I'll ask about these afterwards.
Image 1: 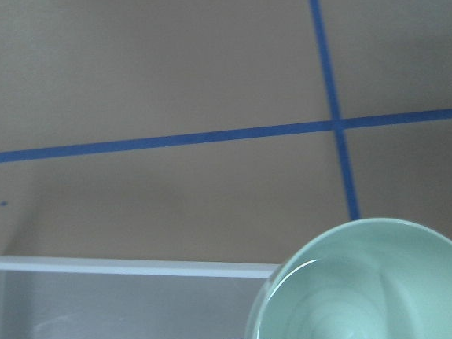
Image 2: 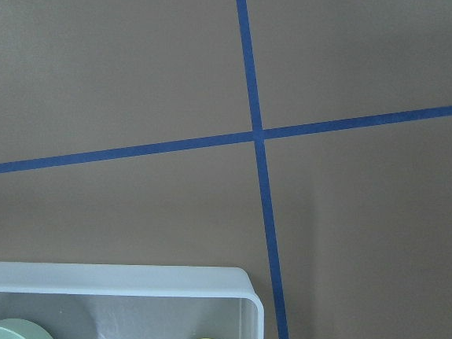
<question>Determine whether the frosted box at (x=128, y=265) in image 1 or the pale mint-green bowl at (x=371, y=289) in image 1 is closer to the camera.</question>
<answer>The pale mint-green bowl, it seems.</answer>
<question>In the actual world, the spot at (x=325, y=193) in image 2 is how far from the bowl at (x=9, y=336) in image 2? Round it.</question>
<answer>That's roughly 36 cm.</answer>
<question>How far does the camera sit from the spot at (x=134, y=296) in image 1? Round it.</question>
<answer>The spot at (x=134, y=296) in image 1 sits about 32 cm away.</answer>
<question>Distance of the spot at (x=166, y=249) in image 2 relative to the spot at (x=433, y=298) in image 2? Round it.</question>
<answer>Around 27 cm.</answer>
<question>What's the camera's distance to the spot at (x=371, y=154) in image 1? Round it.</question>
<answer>Roughly 35 cm.</answer>
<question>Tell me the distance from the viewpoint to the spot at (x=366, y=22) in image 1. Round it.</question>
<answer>Approximately 36 cm.</answer>
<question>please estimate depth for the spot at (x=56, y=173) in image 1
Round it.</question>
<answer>Close to 34 cm.</answer>
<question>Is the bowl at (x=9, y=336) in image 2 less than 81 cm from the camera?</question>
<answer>Yes.</answer>
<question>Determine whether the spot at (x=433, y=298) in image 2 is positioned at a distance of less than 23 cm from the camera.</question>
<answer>No.</answer>
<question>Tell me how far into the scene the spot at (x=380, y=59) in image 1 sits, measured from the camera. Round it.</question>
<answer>Depth: 36 cm.</answer>
